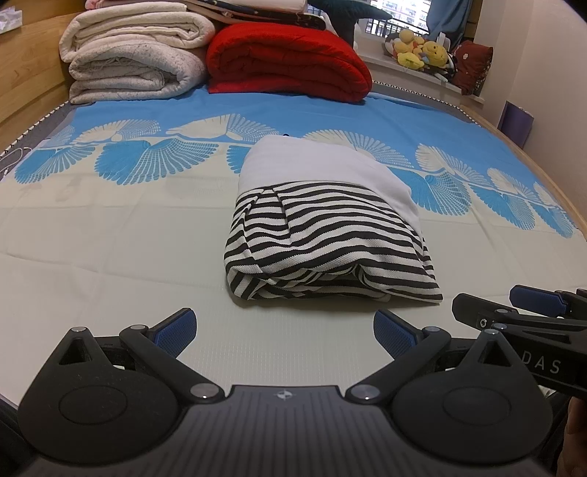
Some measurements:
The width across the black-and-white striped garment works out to 134 mm.
